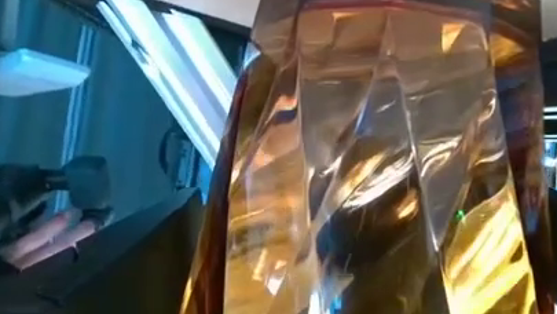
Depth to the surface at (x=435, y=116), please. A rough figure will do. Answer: 9 centimetres.
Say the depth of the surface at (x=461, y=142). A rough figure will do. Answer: 9 centimetres.
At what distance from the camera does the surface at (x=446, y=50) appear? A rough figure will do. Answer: 10 centimetres.
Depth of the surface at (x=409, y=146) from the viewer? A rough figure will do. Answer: 9 centimetres.
